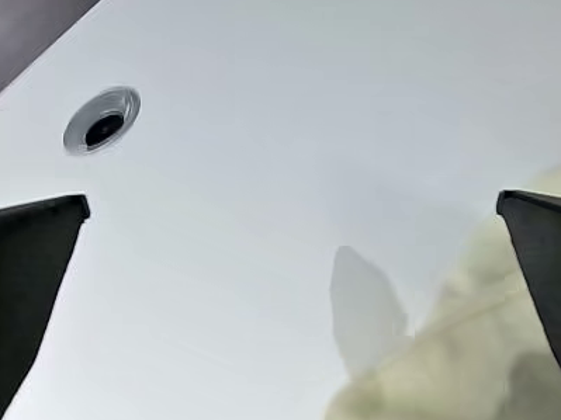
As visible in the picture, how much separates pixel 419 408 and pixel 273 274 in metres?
0.086

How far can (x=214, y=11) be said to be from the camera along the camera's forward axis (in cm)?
35.5

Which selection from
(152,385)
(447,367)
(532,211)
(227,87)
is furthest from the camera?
(227,87)

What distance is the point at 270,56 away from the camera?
29.4cm

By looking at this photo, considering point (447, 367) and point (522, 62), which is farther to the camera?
point (522, 62)

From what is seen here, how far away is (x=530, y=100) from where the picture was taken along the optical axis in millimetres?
186

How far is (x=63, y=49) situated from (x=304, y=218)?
0.330 meters

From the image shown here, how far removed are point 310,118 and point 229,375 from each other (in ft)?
0.467

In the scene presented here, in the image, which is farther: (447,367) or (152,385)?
(152,385)

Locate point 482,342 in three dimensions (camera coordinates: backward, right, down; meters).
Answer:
(-0.140, 0.069, 0.045)

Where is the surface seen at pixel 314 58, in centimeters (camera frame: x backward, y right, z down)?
(-27.3, 2.2, -9.9)

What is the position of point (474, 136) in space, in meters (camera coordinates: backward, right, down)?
(-0.190, 0.091, -0.034)

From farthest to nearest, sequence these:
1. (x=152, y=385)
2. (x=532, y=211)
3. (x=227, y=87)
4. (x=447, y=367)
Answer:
(x=227, y=87) > (x=152, y=385) > (x=447, y=367) > (x=532, y=211)

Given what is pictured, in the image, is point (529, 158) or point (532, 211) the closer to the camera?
point (532, 211)

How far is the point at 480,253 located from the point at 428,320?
0.111 feet

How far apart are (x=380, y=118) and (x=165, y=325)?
0.492ft

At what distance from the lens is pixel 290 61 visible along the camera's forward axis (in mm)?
283

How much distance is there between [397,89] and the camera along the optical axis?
0.228 meters

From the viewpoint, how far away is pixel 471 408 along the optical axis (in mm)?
132

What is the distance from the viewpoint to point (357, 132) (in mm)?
223

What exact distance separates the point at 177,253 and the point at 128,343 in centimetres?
4.8

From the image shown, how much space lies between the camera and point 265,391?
173mm

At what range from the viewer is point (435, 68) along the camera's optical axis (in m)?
0.223
